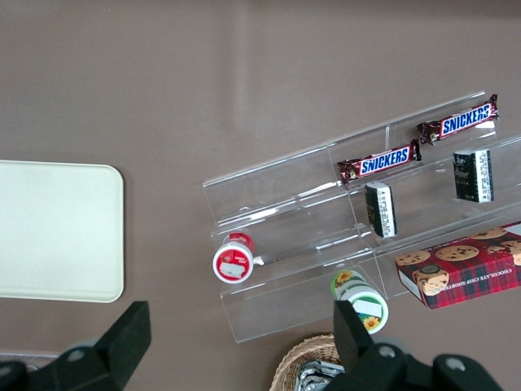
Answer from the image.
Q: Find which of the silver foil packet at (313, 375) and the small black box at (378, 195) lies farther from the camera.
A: the silver foil packet
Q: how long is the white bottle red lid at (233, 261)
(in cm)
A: 7.2 cm
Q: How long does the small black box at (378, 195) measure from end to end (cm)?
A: 7.8 cm
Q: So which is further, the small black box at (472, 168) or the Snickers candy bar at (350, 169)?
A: the Snickers candy bar
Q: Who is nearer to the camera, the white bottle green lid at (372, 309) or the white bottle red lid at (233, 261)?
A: the white bottle green lid
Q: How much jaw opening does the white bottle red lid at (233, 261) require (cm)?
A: 5.1 cm
